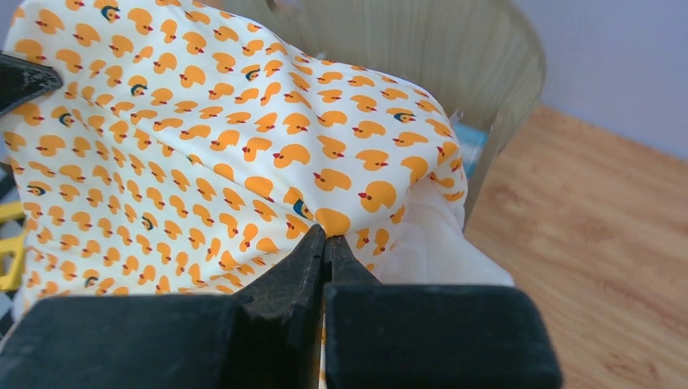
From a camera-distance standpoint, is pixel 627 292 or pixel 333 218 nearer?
pixel 333 218

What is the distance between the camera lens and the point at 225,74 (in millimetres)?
228

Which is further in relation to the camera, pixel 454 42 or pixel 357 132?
pixel 454 42

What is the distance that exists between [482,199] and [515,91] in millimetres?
168

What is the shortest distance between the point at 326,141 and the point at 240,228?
0.072 m

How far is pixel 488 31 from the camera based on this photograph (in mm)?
290

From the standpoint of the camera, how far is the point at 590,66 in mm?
403

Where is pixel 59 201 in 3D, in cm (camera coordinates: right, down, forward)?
(-22.5, 0.7, 27.6)

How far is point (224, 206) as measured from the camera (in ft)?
0.665

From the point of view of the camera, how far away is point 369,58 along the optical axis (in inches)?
15.51

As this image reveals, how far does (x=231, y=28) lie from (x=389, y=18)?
0.155 m

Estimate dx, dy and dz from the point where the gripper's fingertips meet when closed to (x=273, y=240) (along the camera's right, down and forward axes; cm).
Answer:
(-2.8, 0.7, 3.0)

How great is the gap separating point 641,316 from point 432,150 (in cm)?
41.6

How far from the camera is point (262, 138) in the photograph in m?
0.178

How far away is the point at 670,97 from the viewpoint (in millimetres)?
387

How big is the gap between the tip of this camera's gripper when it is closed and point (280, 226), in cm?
3.8

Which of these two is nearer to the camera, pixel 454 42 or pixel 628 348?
pixel 454 42

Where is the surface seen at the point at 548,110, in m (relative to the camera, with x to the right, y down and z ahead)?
(0.296, -0.116, 0.491)

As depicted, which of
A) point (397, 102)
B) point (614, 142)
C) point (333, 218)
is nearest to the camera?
point (333, 218)

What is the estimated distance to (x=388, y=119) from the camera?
190mm

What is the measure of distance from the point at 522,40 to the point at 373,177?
0.221 meters

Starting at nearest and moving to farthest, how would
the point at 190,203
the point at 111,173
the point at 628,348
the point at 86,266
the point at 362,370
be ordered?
1. the point at 362,370
2. the point at 190,203
3. the point at 111,173
4. the point at 86,266
5. the point at 628,348

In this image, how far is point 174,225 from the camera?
0.243m

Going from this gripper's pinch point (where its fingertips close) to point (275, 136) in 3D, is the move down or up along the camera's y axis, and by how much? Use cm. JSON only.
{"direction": "up", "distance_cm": 4.6}

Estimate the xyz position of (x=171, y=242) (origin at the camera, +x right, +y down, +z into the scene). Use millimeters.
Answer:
(-123, 37, 252)

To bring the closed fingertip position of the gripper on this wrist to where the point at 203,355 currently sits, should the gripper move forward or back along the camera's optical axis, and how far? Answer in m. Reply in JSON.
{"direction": "back", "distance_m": 0.117}

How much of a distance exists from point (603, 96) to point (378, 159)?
1.379ft
